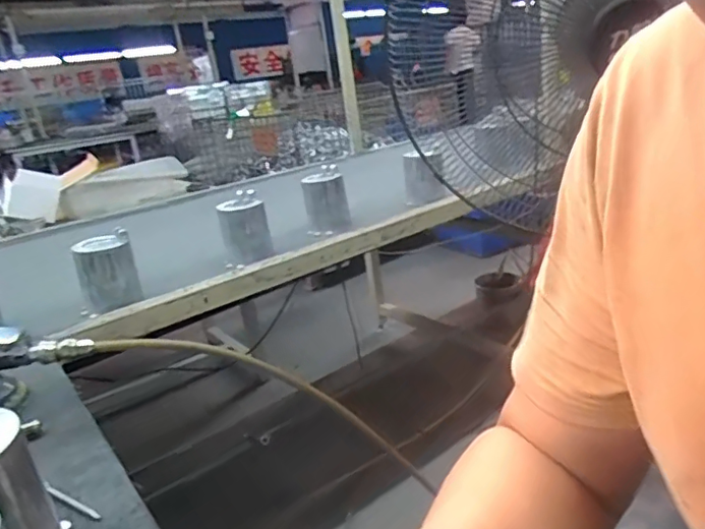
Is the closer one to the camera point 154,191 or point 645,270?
point 645,270

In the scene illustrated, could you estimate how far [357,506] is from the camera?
1.326 metres

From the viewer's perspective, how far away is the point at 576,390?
1.050 ft

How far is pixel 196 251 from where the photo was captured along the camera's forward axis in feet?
4.796

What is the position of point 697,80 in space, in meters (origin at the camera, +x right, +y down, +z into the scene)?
(0.149, -0.079, 0.241)

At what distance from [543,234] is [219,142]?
5.037 feet

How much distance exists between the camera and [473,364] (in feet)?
5.641

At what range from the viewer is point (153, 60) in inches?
98.90

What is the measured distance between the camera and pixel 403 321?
2066 mm

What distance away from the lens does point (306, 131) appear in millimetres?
2175

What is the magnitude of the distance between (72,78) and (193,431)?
127.1 cm

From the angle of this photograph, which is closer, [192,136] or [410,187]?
[410,187]

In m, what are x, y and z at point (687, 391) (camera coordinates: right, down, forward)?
(0.144, 0.054, 0.240)

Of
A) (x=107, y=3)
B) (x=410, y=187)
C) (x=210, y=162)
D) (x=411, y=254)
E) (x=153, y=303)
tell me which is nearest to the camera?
(x=153, y=303)

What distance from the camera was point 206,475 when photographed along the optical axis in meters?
1.293

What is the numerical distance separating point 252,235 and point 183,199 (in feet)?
1.691

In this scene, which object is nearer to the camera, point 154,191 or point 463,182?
point 463,182

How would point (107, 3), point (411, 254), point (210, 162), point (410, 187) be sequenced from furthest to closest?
point (210, 162) → point (411, 254) → point (107, 3) → point (410, 187)

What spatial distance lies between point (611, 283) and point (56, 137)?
2233 mm

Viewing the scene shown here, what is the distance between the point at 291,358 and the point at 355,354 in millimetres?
222

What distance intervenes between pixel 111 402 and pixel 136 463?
301mm

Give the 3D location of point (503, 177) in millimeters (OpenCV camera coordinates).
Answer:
(330, -191, 1231)

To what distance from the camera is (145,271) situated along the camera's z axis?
1338 millimetres
